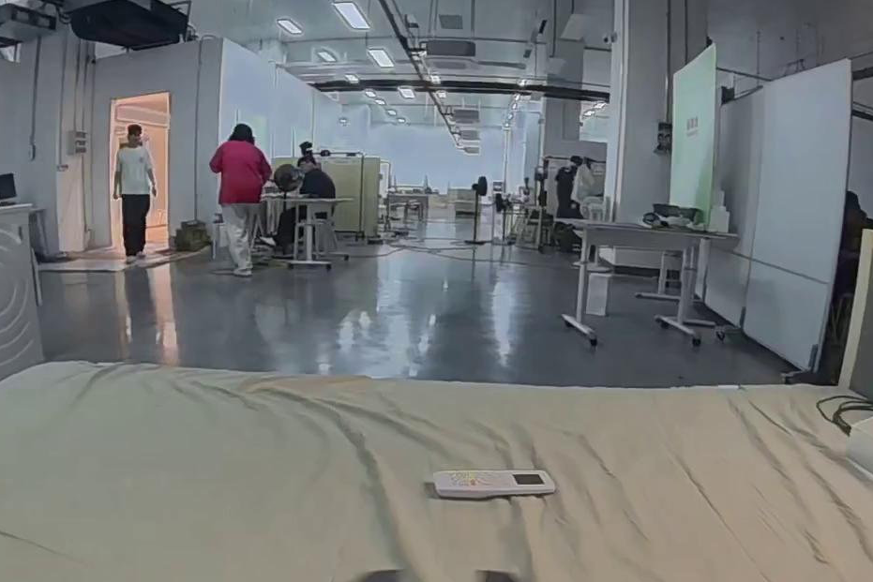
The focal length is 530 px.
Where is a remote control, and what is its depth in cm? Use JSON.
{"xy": [459, 481], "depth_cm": 67.1}
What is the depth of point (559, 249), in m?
6.841
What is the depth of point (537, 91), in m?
6.562
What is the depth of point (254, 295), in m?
4.207
